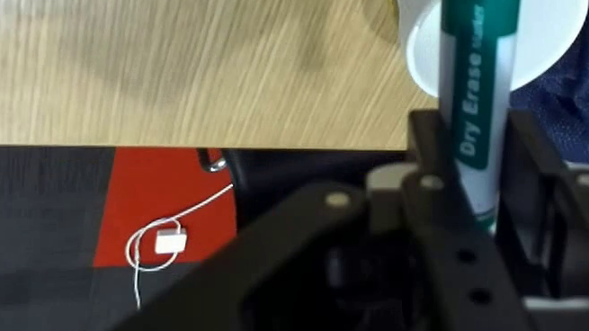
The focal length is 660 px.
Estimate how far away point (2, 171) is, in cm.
136.2
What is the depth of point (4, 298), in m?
1.661
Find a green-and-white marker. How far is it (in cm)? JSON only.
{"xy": [480, 44], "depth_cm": 14.4}
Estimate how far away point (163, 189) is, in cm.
152.7
